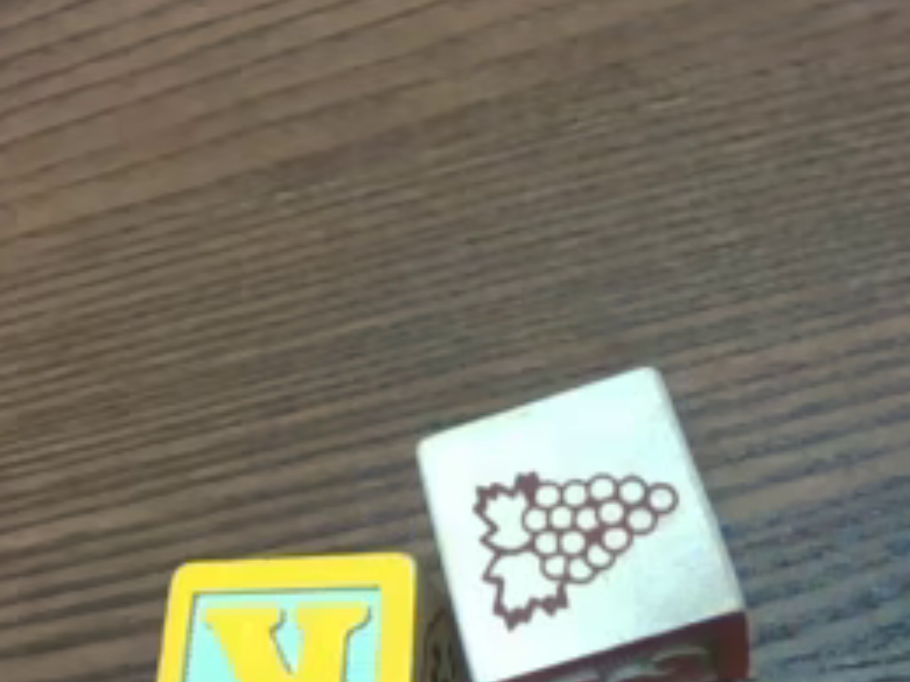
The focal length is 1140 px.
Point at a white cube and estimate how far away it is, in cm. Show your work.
Location: (579, 533)
Opposite edges: (452, 593), (714, 518)
Size in pixels = sqrt((714 - 452)^2 + (593 - 518)^2) = 273 px
Actual size: about 2.9 cm
Depth = focal length * actual size / size in pixels = 1140 * 2.9 / 273 = 12.1 cm
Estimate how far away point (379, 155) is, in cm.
19.0
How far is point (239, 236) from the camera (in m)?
0.190
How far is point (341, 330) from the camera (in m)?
0.177
